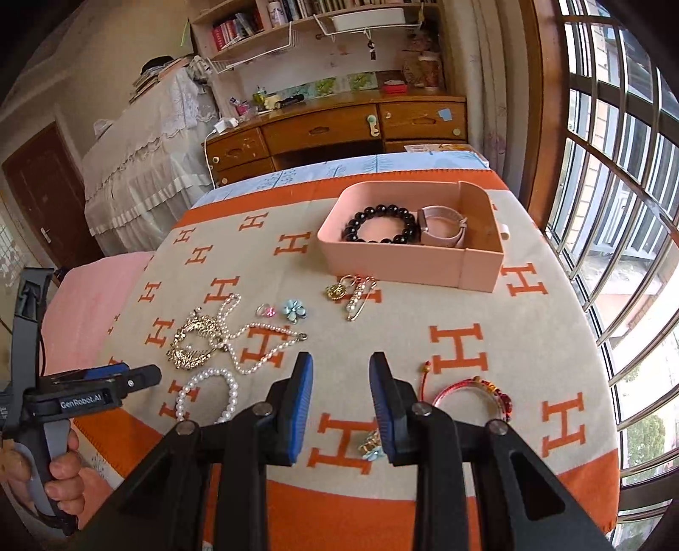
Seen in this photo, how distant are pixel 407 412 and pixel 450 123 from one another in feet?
3.452

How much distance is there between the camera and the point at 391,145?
0.903 m

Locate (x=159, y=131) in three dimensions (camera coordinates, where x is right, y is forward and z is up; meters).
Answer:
(-0.983, 0.944, 0.874)

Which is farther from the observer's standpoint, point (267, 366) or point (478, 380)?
point (267, 366)

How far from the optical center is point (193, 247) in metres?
0.402

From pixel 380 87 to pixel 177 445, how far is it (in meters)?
1.592

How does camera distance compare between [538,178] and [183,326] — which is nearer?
[183,326]

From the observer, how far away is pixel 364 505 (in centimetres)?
13.2

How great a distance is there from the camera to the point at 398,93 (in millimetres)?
821

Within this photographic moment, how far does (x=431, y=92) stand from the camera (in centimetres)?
77.6

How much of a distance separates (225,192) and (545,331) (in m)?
0.650

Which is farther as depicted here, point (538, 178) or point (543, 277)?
point (538, 178)

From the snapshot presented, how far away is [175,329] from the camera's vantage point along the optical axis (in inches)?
11.01

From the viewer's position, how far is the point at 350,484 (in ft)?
0.472

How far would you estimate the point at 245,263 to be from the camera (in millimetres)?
332

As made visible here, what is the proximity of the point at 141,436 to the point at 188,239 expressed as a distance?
365 millimetres

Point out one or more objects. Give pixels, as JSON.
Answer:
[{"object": "window", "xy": [615, 203]}]

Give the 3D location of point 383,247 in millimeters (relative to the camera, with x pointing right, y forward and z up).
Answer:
(38, 228, 40)
